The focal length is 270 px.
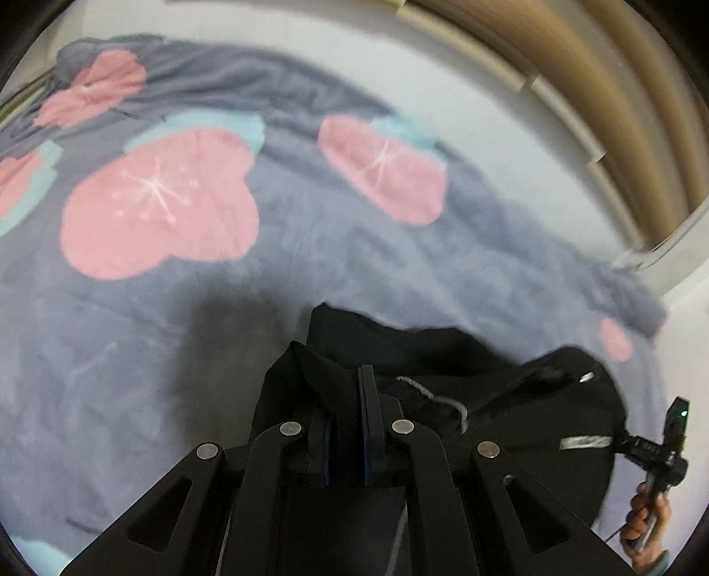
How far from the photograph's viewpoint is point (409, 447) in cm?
6.9

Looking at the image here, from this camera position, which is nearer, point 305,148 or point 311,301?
point 311,301

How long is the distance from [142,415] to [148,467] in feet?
0.133

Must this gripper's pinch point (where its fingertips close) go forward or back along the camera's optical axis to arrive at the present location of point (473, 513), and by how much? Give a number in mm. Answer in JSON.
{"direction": "back", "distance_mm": 78}

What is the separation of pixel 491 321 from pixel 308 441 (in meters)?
0.345

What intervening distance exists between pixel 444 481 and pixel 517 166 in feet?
2.044

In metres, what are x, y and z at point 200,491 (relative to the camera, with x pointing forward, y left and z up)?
(0.049, 0.037, -0.047)

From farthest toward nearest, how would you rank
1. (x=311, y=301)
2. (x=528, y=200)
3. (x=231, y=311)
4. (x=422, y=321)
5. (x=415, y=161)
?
(x=528, y=200)
(x=415, y=161)
(x=422, y=321)
(x=311, y=301)
(x=231, y=311)

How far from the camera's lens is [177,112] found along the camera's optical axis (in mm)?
269

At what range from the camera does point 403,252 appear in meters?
0.324

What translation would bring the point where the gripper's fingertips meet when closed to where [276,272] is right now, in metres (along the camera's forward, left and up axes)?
(0.113, 0.065, 0.062)

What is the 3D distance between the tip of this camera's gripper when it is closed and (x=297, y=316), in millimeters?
117

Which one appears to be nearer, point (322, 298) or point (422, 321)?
point (322, 298)

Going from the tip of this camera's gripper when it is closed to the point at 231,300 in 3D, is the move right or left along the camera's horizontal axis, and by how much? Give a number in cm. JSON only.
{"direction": "left", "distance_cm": 9.8}

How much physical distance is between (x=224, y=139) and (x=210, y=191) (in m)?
0.099

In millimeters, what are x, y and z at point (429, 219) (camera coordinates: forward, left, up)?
(371, -115, 119)

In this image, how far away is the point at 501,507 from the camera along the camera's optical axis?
4.4 centimetres

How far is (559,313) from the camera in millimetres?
419

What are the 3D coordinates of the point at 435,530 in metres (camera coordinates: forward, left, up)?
(0.040, -0.018, -0.047)

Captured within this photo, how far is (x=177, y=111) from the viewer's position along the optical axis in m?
0.270

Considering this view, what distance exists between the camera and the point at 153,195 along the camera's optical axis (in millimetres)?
212

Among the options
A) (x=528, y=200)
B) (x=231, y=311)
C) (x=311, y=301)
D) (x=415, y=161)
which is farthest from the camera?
(x=528, y=200)

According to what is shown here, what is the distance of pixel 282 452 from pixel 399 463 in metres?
0.033

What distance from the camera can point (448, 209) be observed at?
38.9 centimetres

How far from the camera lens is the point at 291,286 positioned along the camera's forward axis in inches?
9.61

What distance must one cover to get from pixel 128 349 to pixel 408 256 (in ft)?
1.013
